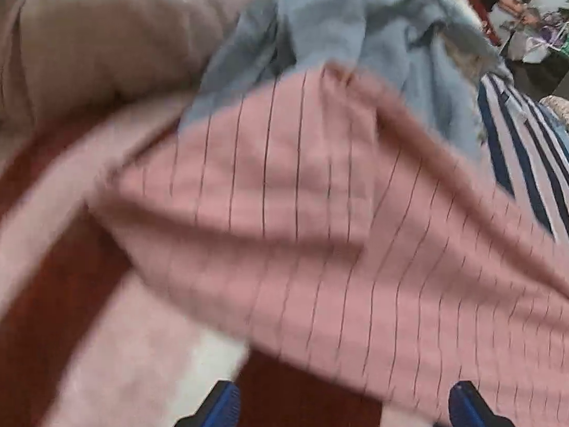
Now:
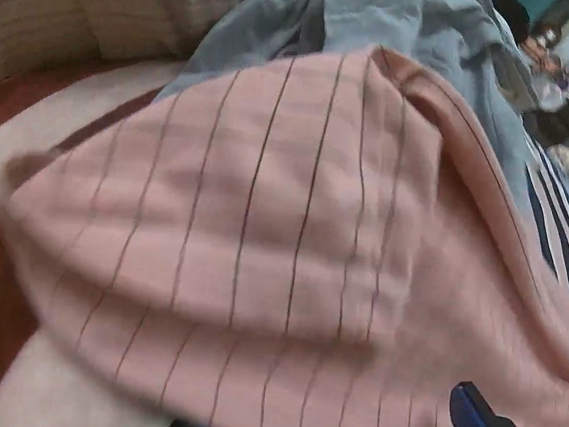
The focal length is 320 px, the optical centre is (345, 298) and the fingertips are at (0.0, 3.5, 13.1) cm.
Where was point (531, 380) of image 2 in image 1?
[497, 276]
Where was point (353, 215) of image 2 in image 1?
[326, 167]
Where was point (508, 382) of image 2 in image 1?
[476, 276]
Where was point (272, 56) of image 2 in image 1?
[260, 74]
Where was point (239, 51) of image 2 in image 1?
[234, 75]
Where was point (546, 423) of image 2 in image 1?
[529, 317]
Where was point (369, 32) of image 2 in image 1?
[327, 43]
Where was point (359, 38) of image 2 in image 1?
[321, 49]
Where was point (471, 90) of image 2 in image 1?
[424, 66]
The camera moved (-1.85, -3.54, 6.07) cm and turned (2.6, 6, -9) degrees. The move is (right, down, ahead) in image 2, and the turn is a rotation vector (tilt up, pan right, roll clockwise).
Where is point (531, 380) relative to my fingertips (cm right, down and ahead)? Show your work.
Match in image 1: (497, 276)
Lens distortion: too large to triangulate
Estimated depth ≈ 14.6 cm
Right of the camera ≈ 9.9 cm
Down from the camera ≈ 4.4 cm
Offset = (right, down, depth) - fingertips = (9.9, 4.4, 14.6) - (0.0, 3.5, 13.1) = (9.9, 0.9, 1.5) cm
Would closing now pinch that exact spot? no
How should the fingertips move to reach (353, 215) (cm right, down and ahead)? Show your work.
Match in image 1: (326, 167)
Lens distortion: small
Corrected for the turn = (326, 167) rotated by (-2.6, -6, 9) degrees = (312, 179)
Shift in x = 312 - 353 = -41 px
Pixels from centre = 312 - 345 = -33 px
Depth = (focal length × move right - pixels from centre × move ahead) / shift = (320 × (-1.85) - (-33) × 6.07) / (-41) = (-592 - (-200.31)) / (-41) = -391.69 / (-41) = 9.6 cm
Right of the camera = (x - centre x) × depth / focal length = (353 - 345) × 9.6 / 320 = 0.2 cm
Down from the camera = (y - centre y) × depth / focal length = (215 - 298) × 9.6 / 320 = -2.5 cm
Offset = (right, down, depth) - fingertips = (0.2, -2.5, 9.6) - (0.0, 3.5, 13.1) = (0.2, -6.0, -3.5) cm
Would closing now pinch that exact spot? no
